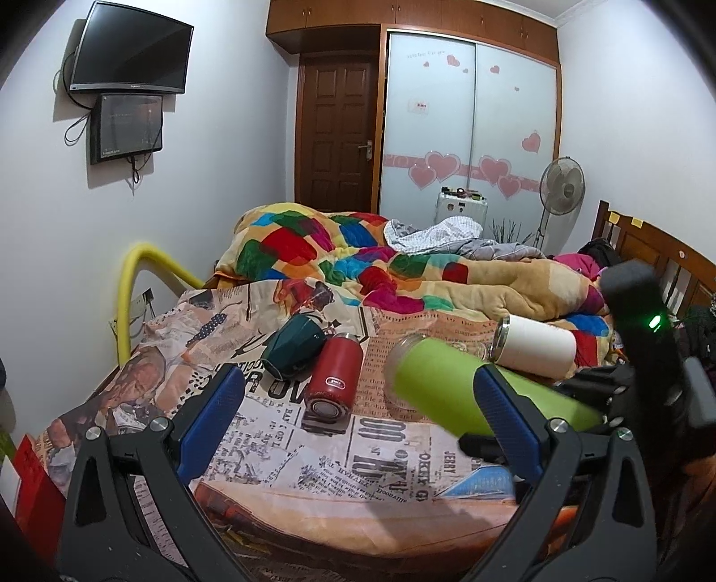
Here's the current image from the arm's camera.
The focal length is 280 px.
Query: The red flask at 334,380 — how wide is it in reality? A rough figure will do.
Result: approx. 0.06 metres
